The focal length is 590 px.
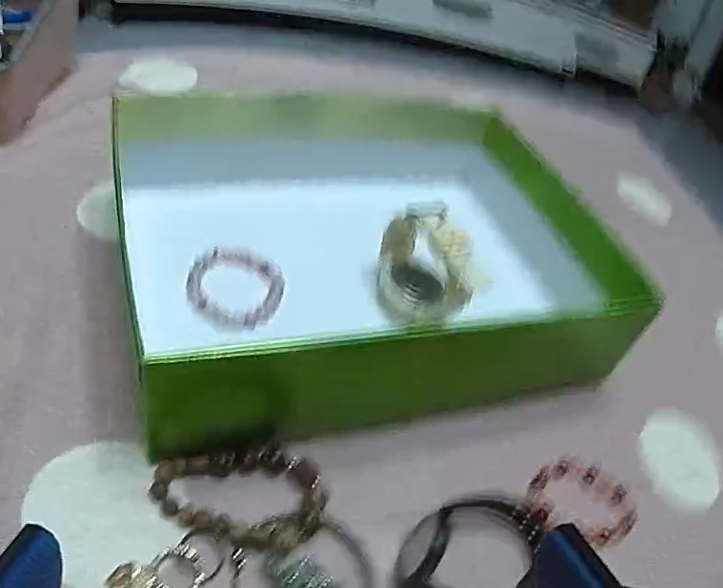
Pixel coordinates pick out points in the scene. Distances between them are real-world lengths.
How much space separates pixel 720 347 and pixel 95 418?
0.461 m

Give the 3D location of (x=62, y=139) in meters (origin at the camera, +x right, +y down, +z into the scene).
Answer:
(-0.222, -0.123, 0.393)

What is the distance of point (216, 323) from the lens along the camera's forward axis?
0.982ft

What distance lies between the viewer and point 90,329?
278 millimetres

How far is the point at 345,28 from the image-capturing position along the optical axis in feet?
6.081

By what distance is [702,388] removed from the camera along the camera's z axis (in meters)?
0.378

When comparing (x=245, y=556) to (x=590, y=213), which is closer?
(x=245, y=556)

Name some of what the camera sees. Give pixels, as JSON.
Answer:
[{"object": "black band-style wristwatch", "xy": [464, 558]}, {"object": "brown wooden bead bracelet", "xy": [240, 496]}, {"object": "gold-toned metal watch", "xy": [426, 277]}, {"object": "small pale purple bead bracelet", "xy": [235, 287]}]

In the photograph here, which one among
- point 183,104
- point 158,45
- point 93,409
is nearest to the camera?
point 93,409

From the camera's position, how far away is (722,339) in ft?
1.423

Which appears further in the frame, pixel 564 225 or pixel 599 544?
pixel 564 225

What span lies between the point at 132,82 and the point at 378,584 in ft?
1.495

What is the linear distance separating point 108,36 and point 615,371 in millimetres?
1735

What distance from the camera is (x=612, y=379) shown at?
35.5cm

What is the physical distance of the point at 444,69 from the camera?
1.910 metres

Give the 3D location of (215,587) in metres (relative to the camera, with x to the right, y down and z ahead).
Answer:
(-0.056, 0.115, 0.205)

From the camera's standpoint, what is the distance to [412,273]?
1.137 feet

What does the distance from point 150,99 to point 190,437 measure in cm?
20.5
